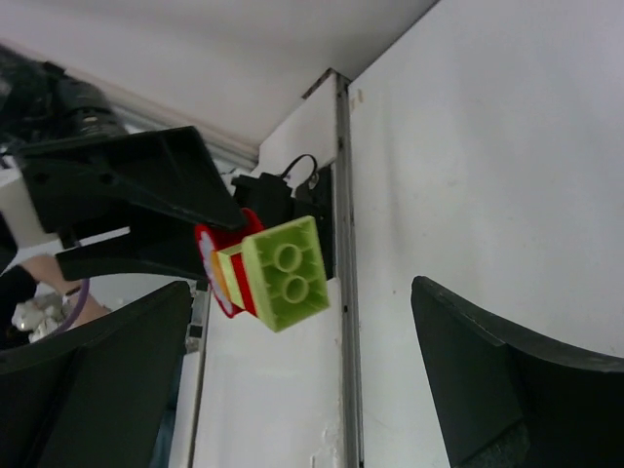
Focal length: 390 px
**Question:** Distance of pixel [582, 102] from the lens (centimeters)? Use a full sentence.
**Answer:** Measured from the camera, pixel [582, 102] is 33.0 cm away.

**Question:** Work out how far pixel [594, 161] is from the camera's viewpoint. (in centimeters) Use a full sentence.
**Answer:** In this image, the depth of pixel [594, 161] is roughly 31.1 cm.

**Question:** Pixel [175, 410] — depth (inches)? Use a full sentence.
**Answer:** Pixel [175, 410] sits 36.7 in from the camera.

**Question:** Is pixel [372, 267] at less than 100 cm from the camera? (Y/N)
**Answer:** Y.

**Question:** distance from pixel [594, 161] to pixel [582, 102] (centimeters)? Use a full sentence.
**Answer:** As the crow flies, pixel [594, 161] to pixel [582, 102] is 5.8 cm.

